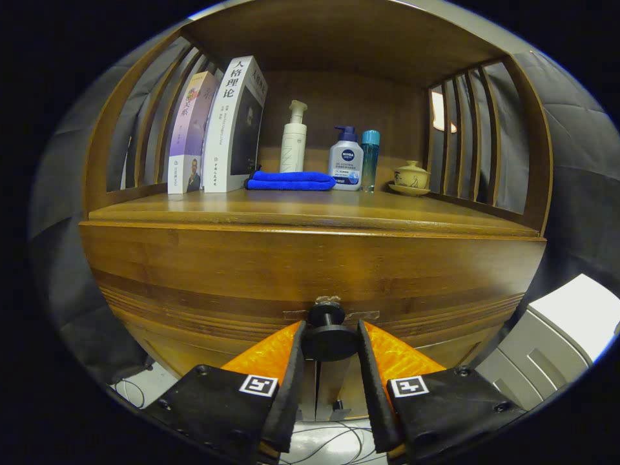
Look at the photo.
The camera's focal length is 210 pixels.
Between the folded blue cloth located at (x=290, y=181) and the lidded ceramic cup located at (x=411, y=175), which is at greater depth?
the lidded ceramic cup
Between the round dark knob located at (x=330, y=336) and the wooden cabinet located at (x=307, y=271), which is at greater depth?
the wooden cabinet
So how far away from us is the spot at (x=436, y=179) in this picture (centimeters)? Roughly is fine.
Approximately 42cm.
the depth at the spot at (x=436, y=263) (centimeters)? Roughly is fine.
It's 14cm away.
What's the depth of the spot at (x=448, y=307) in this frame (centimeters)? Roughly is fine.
16cm from the camera.
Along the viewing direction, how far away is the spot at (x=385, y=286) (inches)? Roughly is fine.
Its depth is about 6in.
